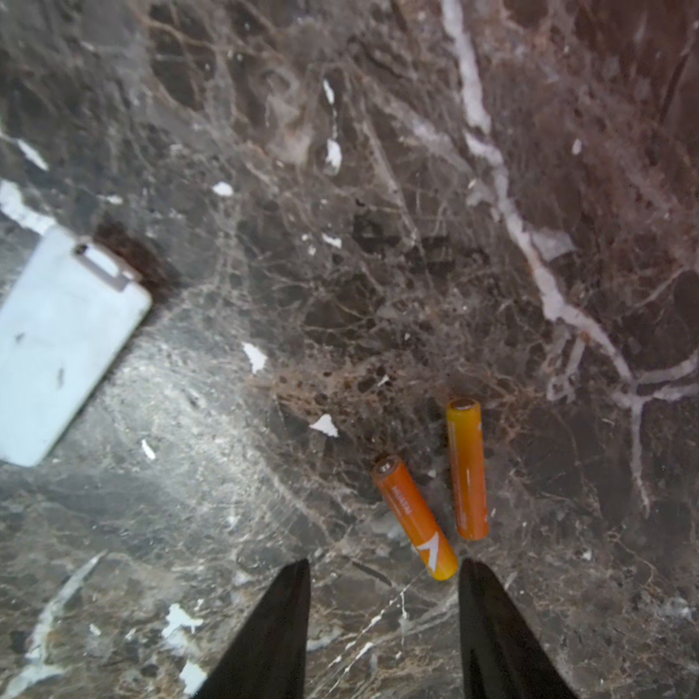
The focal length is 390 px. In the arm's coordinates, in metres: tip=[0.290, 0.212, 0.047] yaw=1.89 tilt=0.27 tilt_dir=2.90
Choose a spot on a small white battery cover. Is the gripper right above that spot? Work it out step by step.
Small white battery cover: at (49, 348)
Where the gripper would land: (361, 500)
Error right in the picture ≈ -0.077 m
Error up in the picture ≈ 0.052 m
Picture right, in the arm's axes = (cos(yaw), sin(yaw)) = (cos(1.89), sin(1.89)) = (-0.314, 0.949)
Picture up, in the arm's axes = (-sin(yaw), cos(yaw)) = (-0.949, -0.314)
Move = error right × picture right + error up × picture up = -0.077 × (-0.314, 0.949) + 0.052 × (-0.949, -0.314) = (-0.025, -0.089) m
New position = tip + move = (0.290, 0.212) + (-0.025, -0.089) = (0.265, 0.123) m
Length of the move = √((-0.025)² + (-0.089)²) = 0.092 m
Lined up (within 0.02 m)? 0.092 ≥ 0.02, so no
